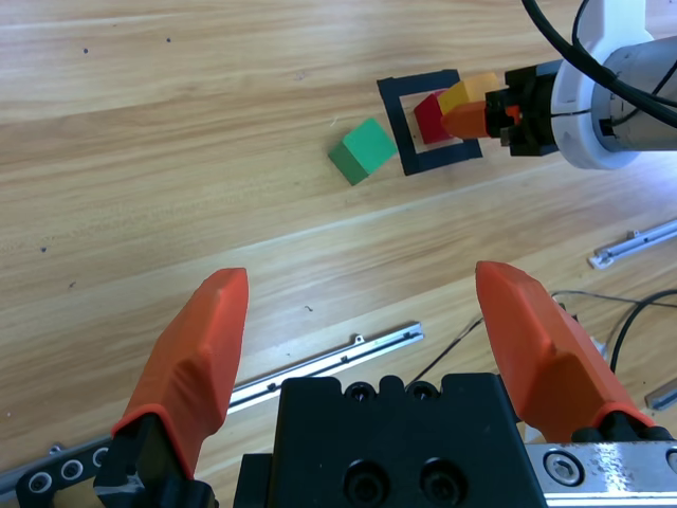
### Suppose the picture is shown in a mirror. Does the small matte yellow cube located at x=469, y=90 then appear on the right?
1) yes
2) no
2) no

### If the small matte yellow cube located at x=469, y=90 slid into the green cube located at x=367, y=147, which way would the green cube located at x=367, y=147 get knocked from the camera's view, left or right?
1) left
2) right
1) left

